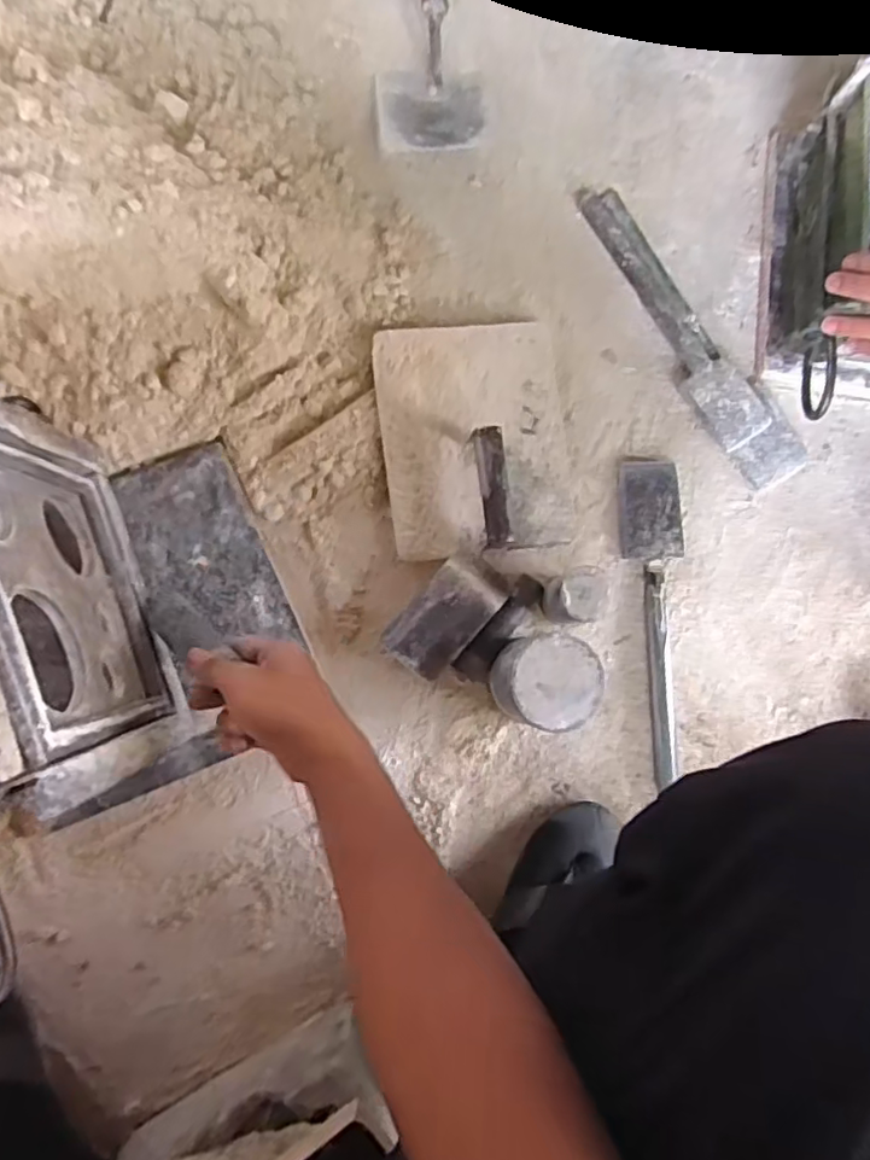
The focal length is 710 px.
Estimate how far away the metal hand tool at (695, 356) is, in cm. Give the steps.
Edges: (575, 192), (788, 477)
True size parallel to the image plane: about 34.7 cm
Size in the image = sqrt((788 - 575)^2 + (477 - 192)^2) = 356 px
Distance from the camera = focal length * true size / size in the image = 710 * 34.7 / 356 = 69.2 cm
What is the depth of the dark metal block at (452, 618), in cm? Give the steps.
Edges: (489, 565), (403, 665)
True size parallel to the image plane: about 11.3 cm
Size in the image = sqrt((489 - 403)^2 + (665 - 565)^2) = 132 px
Distance from the camera = focal length * true size / size in the image = 710 * 11.3 / 132 = 60.8 cm
